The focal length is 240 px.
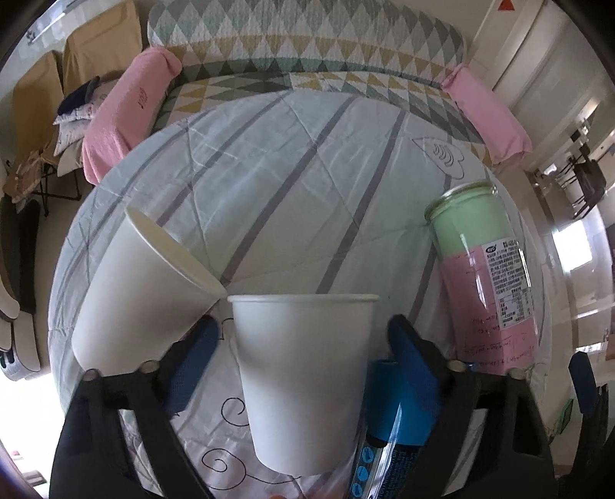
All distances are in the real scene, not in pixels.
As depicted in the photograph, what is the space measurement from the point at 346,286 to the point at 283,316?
0.264 feet

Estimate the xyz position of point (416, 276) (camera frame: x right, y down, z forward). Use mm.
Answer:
(85, 17, 160)

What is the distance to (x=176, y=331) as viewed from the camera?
0.319ft

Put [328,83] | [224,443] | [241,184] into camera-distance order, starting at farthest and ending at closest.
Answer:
[328,83]
[241,184]
[224,443]

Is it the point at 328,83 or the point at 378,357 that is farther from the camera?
the point at 328,83

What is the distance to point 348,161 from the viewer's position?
0.620ft

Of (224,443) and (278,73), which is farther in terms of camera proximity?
(278,73)

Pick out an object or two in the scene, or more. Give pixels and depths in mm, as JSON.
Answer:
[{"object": "white paper cup", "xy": [304, 380], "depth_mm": 80}, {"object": "striped tablecloth", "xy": [292, 165], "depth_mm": 182}]

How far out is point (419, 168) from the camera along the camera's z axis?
0.645 feet

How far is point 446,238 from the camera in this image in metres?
0.142

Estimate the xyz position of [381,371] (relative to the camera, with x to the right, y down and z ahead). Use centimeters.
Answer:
(4.1, 6.2, 10.7)

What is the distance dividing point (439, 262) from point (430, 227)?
0.093 feet

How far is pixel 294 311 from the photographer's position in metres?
0.081

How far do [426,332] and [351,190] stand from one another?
0.400 ft

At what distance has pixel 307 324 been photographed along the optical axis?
8.1cm

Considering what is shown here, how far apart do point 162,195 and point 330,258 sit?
140mm

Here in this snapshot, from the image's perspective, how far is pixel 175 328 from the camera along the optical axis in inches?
3.76

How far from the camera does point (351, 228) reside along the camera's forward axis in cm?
16.8
